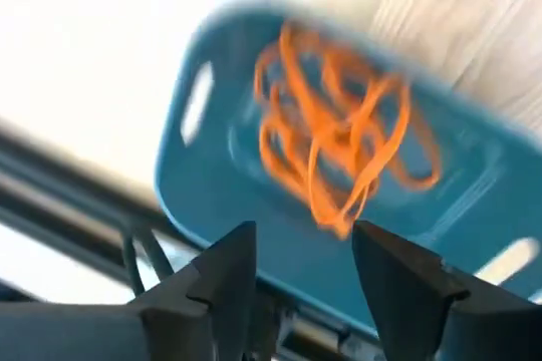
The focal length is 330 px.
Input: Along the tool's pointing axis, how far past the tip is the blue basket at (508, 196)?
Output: 5 cm.
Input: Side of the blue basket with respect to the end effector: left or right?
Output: Right.
